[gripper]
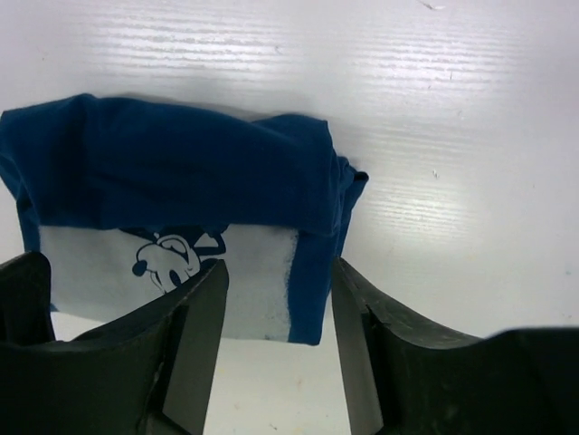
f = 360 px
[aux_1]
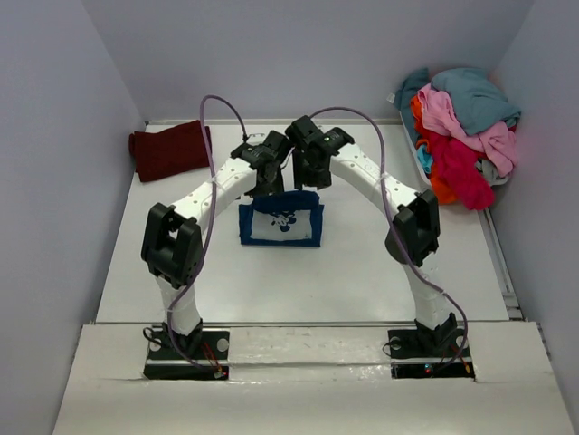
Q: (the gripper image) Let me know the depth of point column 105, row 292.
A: Approx. 25.5 cm
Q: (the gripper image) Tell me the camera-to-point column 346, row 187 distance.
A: Approx. 22.4 cm
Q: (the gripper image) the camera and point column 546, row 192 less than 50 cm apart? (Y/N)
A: Y
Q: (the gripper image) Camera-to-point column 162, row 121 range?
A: Approx. 20.2 cm
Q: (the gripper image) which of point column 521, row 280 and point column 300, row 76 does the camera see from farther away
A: Point column 521, row 280
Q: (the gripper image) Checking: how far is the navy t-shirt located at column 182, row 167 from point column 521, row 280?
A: Approx. 27.3 cm
